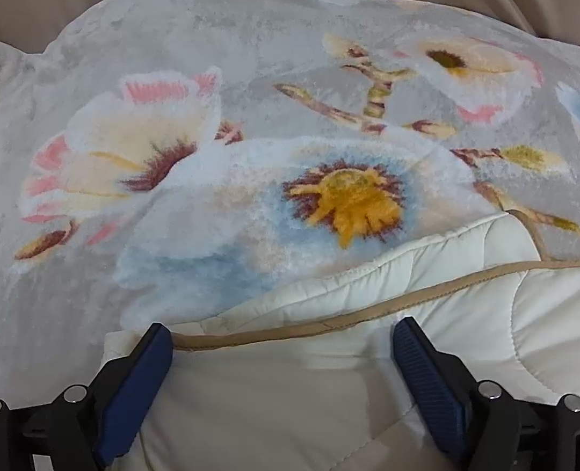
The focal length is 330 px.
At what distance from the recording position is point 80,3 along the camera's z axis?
31.4cm

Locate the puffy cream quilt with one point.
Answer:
(577, 343)

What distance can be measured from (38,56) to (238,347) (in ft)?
1.441

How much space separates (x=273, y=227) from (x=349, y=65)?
176mm

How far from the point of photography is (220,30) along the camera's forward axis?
0.290 meters

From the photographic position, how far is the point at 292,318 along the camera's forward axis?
0.424 feet

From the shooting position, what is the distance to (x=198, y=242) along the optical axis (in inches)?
6.50

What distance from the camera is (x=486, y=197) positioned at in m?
0.179

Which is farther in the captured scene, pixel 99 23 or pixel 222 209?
pixel 99 23

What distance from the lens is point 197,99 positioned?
0.779ft

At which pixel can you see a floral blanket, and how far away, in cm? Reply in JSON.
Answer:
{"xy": [228, 48], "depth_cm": 27.9}

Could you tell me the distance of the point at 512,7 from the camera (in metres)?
0.305

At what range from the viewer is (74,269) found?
6.16 inches

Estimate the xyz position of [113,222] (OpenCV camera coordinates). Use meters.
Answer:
(-0.105, -0.008, 0.177)

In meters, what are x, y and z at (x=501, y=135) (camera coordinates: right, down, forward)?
(0.166, -0.078, 0.214)

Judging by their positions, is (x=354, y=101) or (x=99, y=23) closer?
(x=354, y=101)

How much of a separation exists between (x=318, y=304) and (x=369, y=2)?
0.388m

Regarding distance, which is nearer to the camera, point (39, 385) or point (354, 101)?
point (39, 385)

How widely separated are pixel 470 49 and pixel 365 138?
0.182 metres
